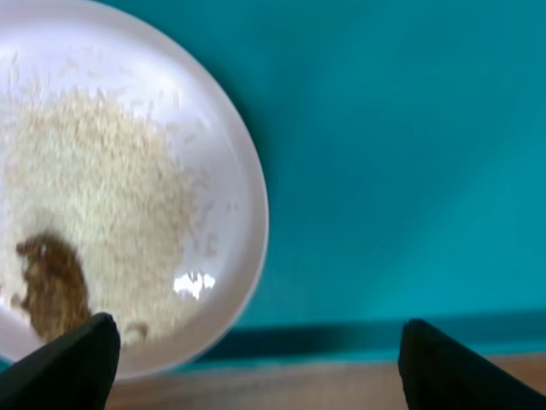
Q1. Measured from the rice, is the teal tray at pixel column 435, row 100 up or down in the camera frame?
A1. up

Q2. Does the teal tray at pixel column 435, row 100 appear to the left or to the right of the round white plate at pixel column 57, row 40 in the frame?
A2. right

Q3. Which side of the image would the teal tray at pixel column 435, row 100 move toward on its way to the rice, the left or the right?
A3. left

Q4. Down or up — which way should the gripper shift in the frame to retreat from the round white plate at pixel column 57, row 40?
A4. down

